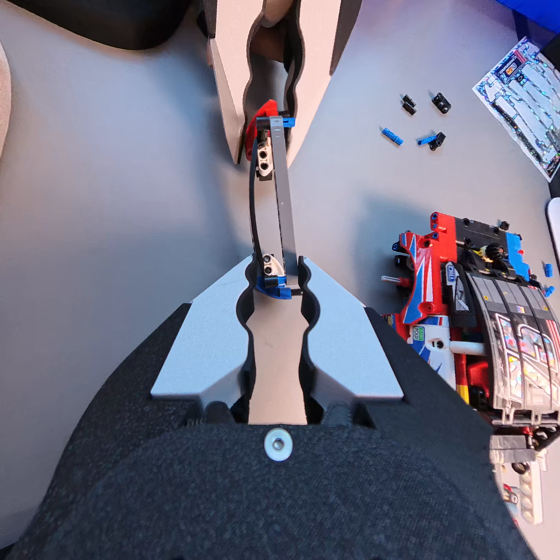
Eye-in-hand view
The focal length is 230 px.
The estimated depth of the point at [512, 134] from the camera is 30.7 cm.
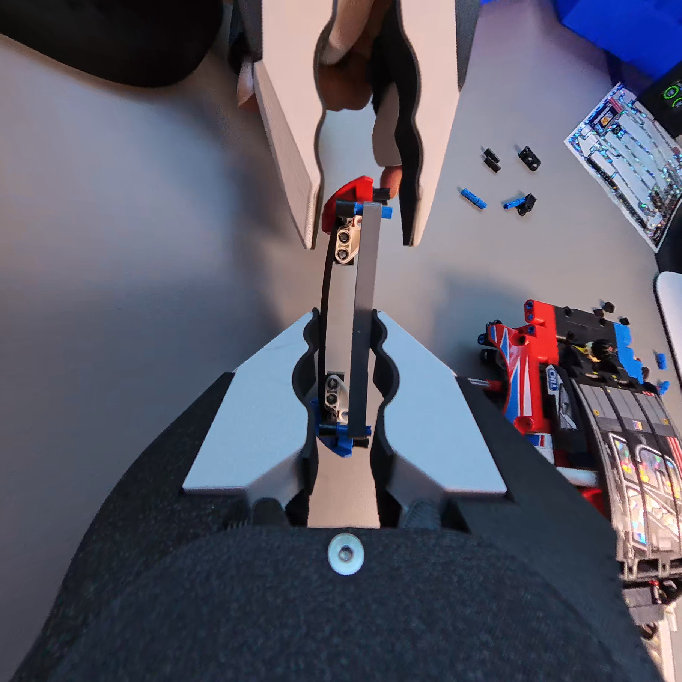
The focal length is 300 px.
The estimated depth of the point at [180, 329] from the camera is 16.2 cm.
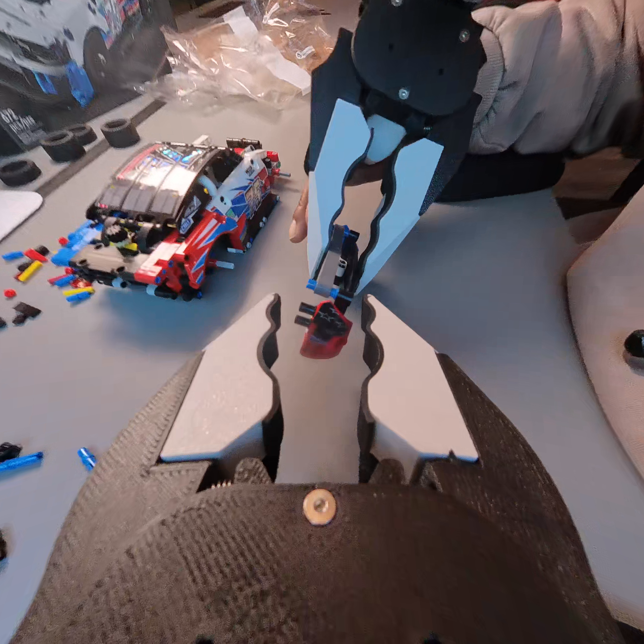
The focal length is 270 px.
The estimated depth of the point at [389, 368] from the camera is 8.7 cm.
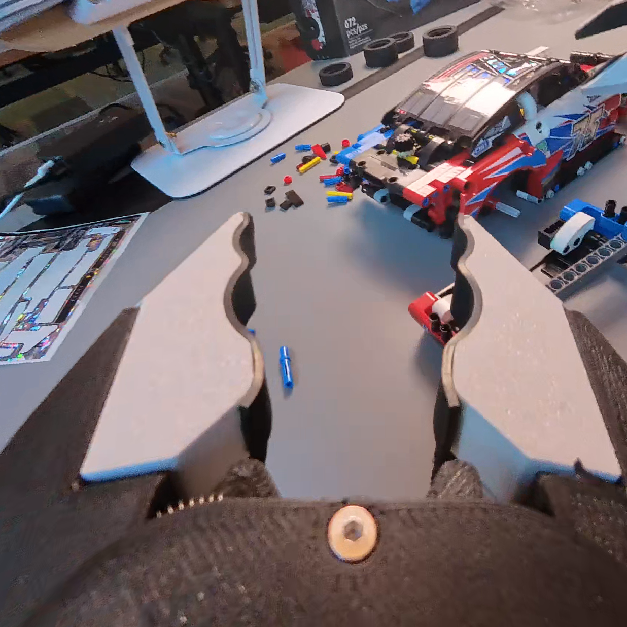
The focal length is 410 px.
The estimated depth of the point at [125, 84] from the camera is 348.3 cm.
